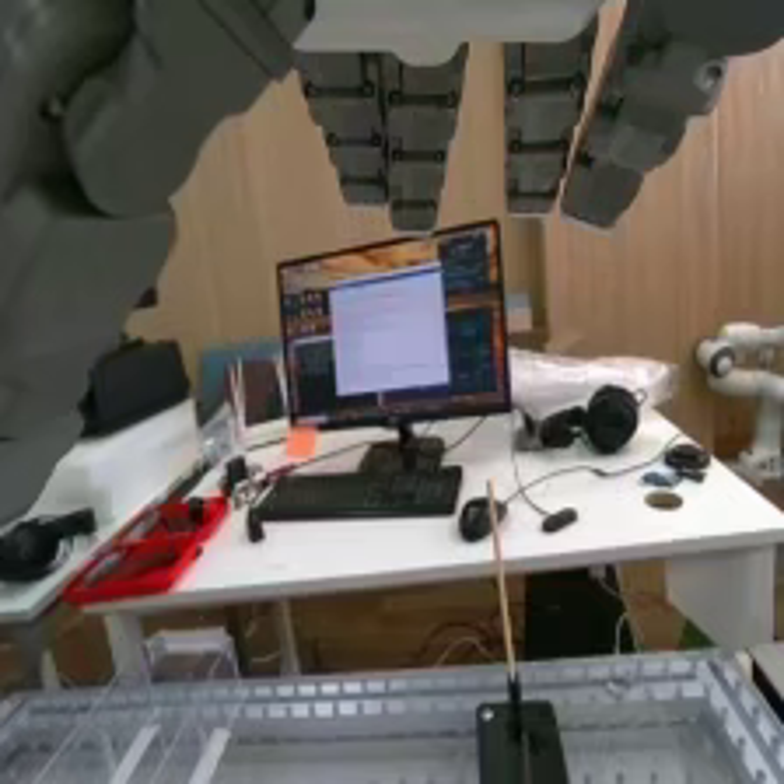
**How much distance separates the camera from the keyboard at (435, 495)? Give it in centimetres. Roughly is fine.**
It's 93 centimetres away.

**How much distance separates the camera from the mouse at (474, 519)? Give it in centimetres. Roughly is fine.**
It's 81 centimetres away.

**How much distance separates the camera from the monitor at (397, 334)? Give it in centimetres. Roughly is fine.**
It's 109 centimetres away.

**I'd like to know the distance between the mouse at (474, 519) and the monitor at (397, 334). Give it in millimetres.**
Close to 403 millimetres.

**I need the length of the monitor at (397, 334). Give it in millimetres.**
Roughly 507 millimetres.

